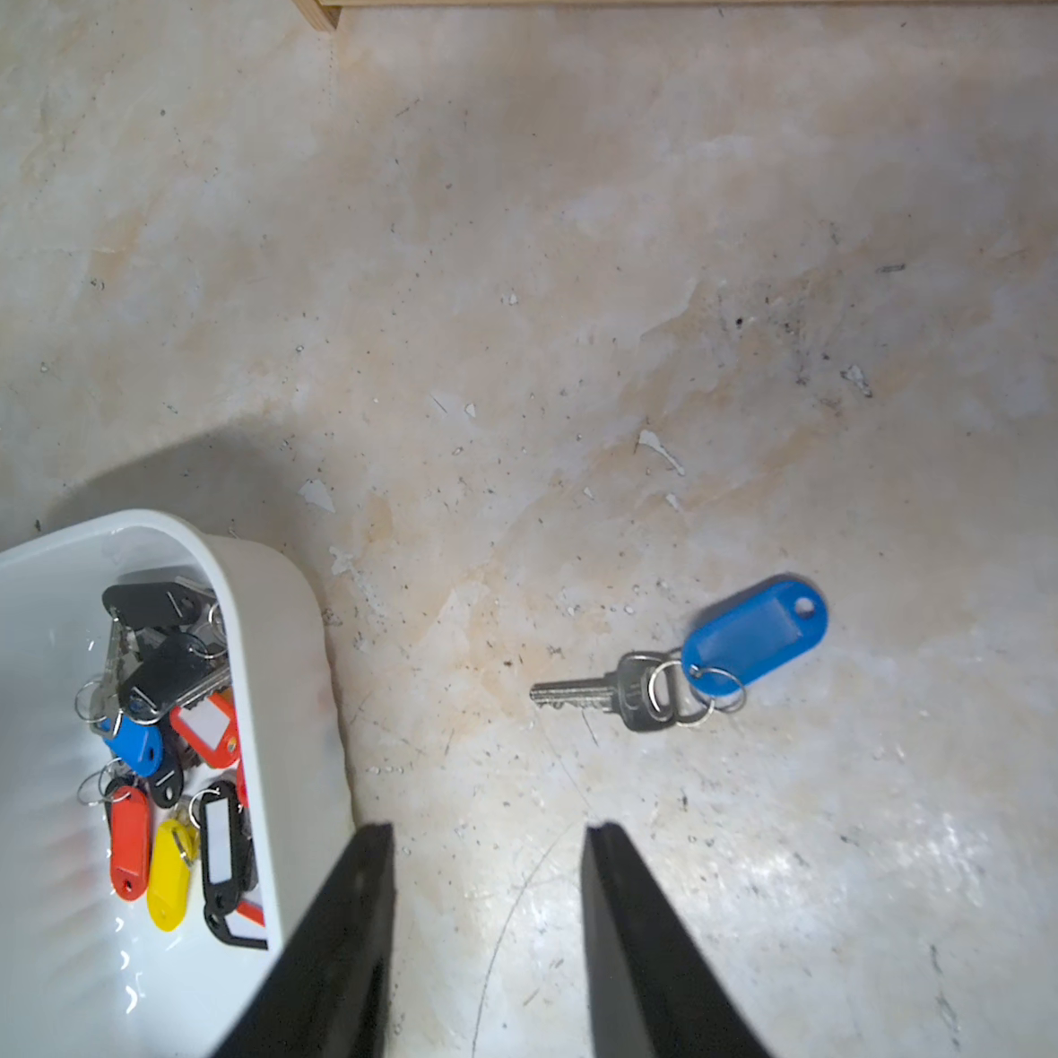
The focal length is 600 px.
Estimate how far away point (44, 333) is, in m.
0.328
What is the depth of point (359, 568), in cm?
25.2
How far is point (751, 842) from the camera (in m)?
0.197
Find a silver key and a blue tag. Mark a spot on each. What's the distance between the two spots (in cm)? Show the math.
Silver key: at (615, 694), depth ≈ 21.2 cm
Blue tag: at (776, 623), depth ≈ 19.4 cm
Gap in the image plane ≈ 5.4 cm
Depth gap = 21.2 - 19.4 = 1.8 cm
Straight-line distance = √(gap in the image plane² + depth gap²) = √(5.4² + 1.8²) = 5.7 cm
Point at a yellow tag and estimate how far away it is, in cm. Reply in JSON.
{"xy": [178, 839], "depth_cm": 26.1}
